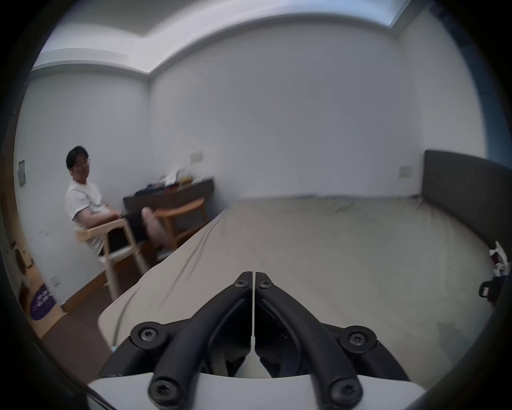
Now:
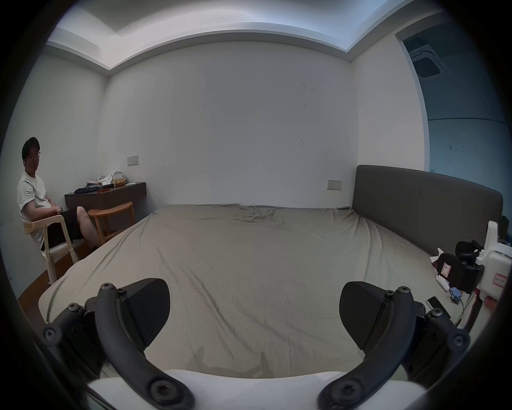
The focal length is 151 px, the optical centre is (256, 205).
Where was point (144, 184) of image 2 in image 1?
[211, 180]
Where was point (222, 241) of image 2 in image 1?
[317, 235]
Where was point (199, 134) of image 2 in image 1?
[267, 125]
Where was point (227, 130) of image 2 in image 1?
[296, 119]
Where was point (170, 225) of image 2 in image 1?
[253, 221]
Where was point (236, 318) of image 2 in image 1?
[360, 315]
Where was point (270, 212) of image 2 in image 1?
[349, 202]
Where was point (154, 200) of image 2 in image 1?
[224, 195]
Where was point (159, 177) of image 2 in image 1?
[227, 172]
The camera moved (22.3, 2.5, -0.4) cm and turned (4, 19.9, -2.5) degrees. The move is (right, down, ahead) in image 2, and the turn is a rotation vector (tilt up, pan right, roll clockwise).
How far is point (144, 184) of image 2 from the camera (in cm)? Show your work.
Same point in image 1: (211, 180)
Lens distortion: too large to triangulate
Estimated depth ≈ 132.3 cm
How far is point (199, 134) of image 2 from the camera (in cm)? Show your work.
Same point in image 1: (267, 125)
Lens distortion: too large to triangulate
Estimated depth ≈ 125.8 cm
